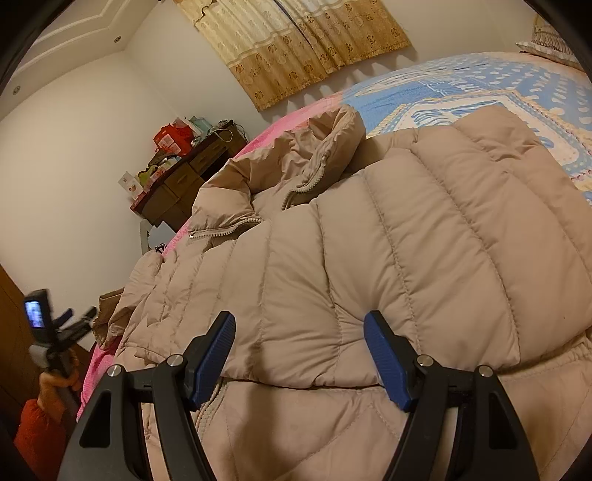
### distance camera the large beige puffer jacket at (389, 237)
13.3 cm.

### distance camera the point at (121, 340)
25.3 cm.

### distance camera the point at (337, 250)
15.2 cm.

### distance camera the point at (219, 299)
19.1 cm.

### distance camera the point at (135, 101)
143.7 cm.

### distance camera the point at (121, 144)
137.1 cm.

